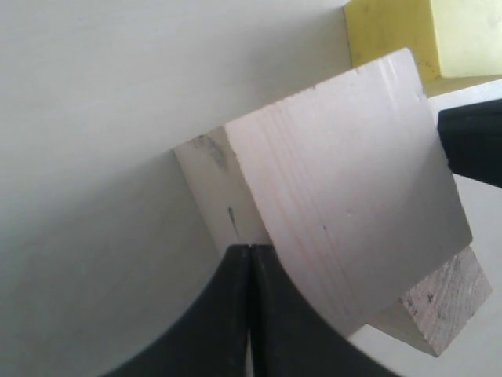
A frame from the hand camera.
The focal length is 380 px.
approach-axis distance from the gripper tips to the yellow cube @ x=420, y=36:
93mm
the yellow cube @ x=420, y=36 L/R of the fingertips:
right
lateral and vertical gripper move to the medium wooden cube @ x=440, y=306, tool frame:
right: 88mm; down: 52mm
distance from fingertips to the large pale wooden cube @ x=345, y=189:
41mm
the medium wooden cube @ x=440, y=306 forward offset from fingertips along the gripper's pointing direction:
48mm
